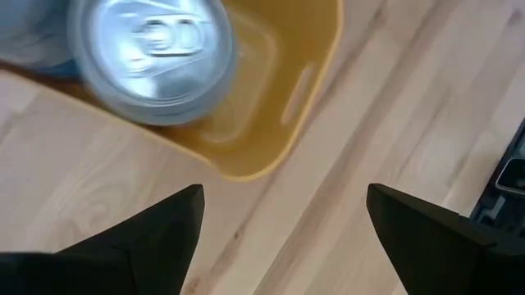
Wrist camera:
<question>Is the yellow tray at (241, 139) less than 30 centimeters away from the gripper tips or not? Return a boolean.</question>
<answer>True</answer>
